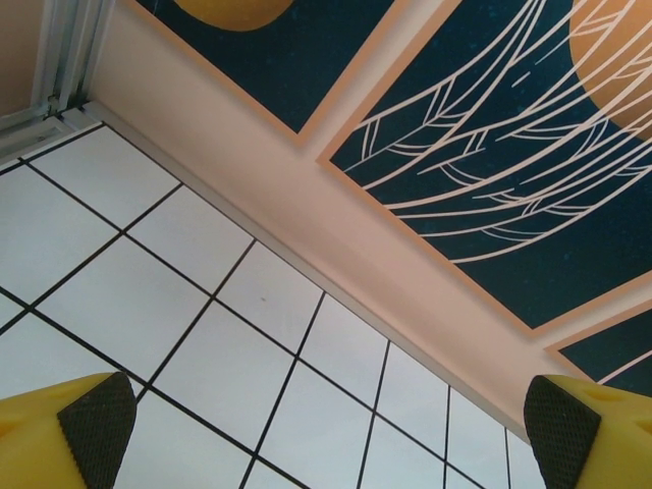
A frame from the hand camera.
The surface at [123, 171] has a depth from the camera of 40.4 cm.
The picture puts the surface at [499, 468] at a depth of 46.8 cm.
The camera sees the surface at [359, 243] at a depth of 47.0 cm.
